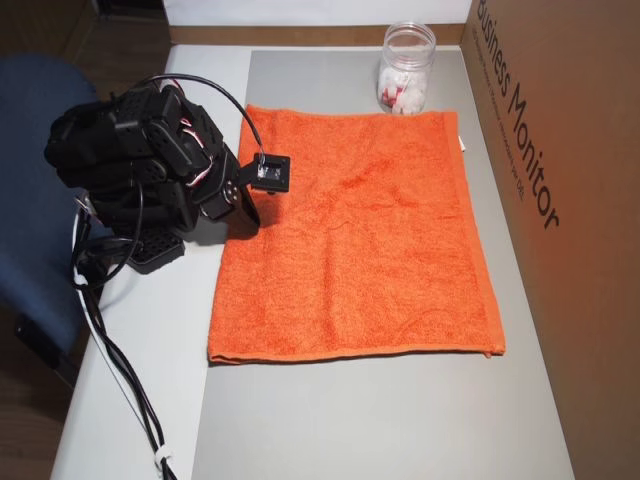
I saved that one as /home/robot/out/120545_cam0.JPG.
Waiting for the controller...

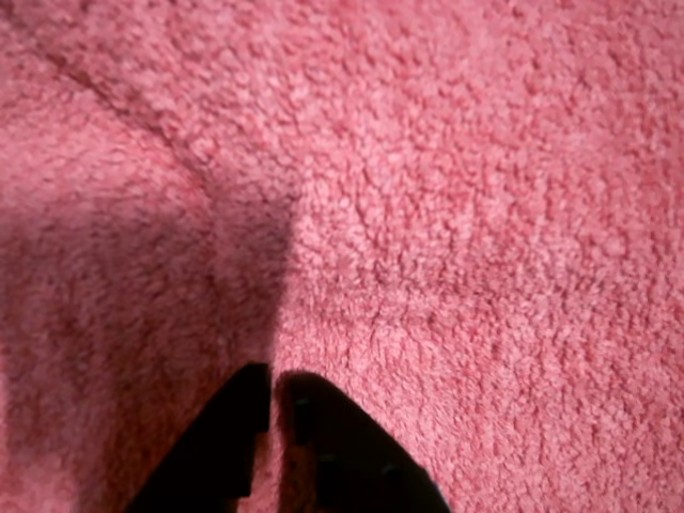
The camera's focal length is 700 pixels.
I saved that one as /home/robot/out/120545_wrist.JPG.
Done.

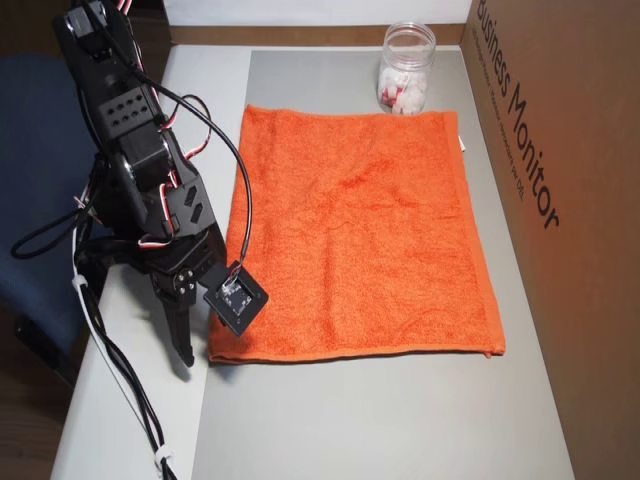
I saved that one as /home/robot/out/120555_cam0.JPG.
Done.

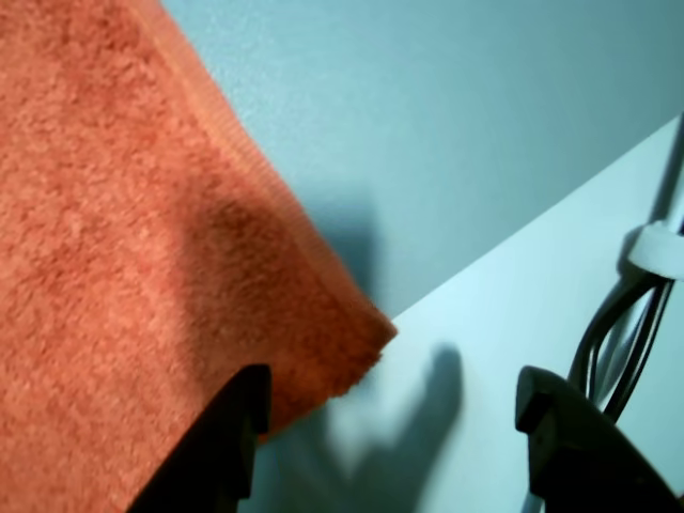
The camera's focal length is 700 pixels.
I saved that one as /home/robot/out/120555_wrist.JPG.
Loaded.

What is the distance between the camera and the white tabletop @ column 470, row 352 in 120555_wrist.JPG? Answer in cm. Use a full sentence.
In camera coordinates, the white tabletop @ column 470, row 352 in 120555_wrist.JPG has a depth of 17.6 centimetres.
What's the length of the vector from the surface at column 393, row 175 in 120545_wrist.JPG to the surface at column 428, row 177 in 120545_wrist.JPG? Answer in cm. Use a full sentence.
distance from the surface at column 393, row 175 in 120545_wrist.JPG to the surface at column 428, row 177 in 120545_wrist.JPG is roughly 0.6 centimetres
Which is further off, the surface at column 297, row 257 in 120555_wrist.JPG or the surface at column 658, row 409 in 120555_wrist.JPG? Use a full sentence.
In terms of distance to the camera, between the surface at column 297, row 257 in 120555_wrist.JPG and the surface at column 658, row 409 in 120555_wrist.JPG the larger belongs to the surface at column 658, row 409 in 120555_wrist.JPG.
